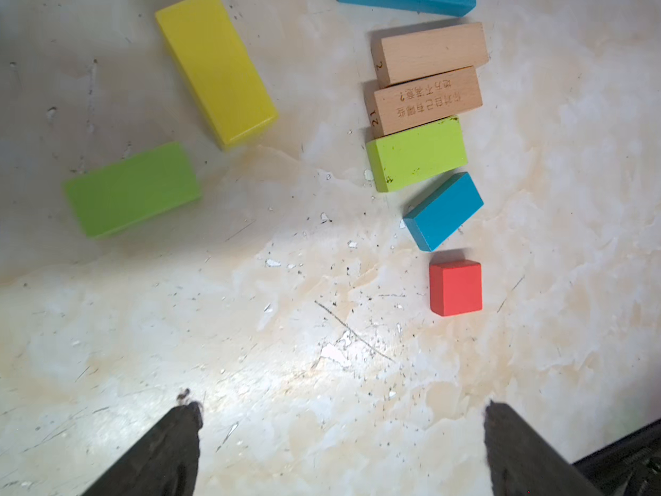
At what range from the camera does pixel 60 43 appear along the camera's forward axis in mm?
162

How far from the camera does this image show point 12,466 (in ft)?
0.567

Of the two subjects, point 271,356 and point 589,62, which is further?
point 589,62

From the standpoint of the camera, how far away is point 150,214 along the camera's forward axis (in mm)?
159

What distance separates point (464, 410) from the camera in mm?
257

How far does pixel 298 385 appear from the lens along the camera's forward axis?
0.215 meters

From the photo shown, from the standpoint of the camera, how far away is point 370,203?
0.220 metres

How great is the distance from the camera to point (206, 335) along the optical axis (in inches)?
7.70

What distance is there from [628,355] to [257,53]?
1.229 feet

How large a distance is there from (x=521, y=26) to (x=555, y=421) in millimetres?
285

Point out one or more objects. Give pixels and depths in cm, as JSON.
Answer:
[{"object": "blocks", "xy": [417, 156], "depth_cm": 21.2}]

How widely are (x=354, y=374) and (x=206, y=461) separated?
9.4cm

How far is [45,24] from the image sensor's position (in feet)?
0.523

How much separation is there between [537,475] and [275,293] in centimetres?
15.2

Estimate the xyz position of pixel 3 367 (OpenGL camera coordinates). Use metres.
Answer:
(-0.150, -0.051, -0.168)

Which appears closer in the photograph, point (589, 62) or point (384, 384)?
point (384, 384)

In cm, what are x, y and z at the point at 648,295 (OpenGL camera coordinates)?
(28.3, -4.0, -31.5)
